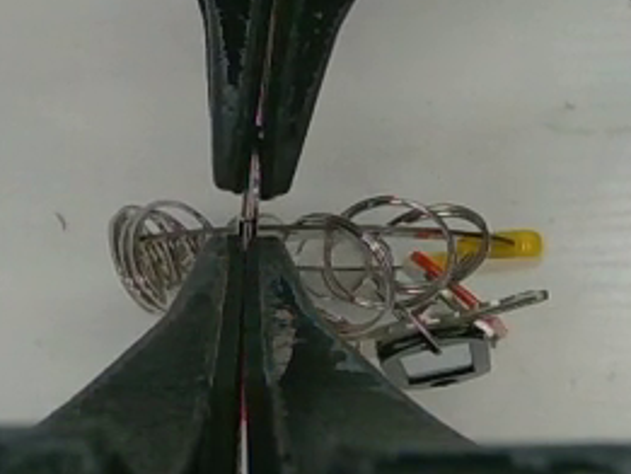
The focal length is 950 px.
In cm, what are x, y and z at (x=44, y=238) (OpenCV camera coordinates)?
(-9.1, 0.0, 31.2)

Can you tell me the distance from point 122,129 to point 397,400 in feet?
0.802

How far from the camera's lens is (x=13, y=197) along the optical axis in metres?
0.318

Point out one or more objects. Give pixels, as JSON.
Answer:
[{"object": "dark tag", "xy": [438, 354]}, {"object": "keyring", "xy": [160, 245]}]

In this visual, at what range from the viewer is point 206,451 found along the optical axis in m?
0.074

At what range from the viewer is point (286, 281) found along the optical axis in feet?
0.402

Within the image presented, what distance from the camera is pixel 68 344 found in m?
0.301

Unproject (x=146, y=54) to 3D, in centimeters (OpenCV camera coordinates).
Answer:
(-5.9, -6.3, 32.0)

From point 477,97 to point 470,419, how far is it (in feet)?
0.314

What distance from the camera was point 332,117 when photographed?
0.987ft

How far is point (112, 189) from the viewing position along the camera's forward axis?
31.0 cm

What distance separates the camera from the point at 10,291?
31.0 cm

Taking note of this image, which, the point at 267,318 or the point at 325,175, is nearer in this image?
the point at 267,318

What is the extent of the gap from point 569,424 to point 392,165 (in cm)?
8.9

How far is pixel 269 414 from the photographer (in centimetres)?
8.2
